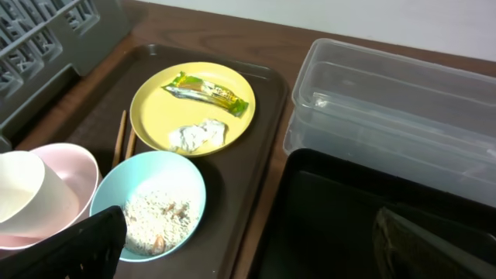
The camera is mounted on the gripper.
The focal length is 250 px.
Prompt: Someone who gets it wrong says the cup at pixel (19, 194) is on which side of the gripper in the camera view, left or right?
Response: Right.

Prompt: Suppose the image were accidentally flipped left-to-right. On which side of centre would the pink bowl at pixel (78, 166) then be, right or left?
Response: Right.

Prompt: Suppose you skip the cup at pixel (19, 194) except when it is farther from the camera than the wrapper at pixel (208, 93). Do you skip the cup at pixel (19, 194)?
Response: Yes.

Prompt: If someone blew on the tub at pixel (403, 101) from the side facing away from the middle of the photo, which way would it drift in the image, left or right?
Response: Left.

